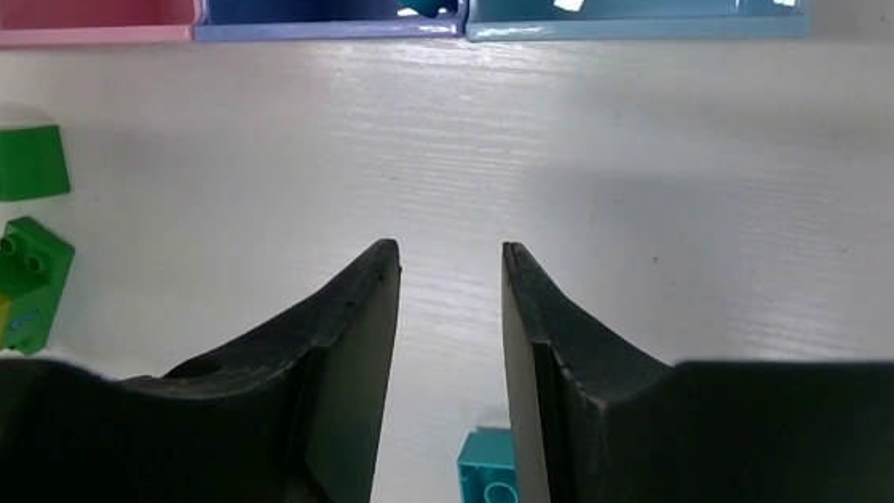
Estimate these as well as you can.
**Should a centred tool travel towards or away from the right side of the frame to grab the dark green lego at pixel <16, 163>?**
away from

**Swinging the camera right or left: which one points it more at the dark green lego at pixel <16, 163>?**
left

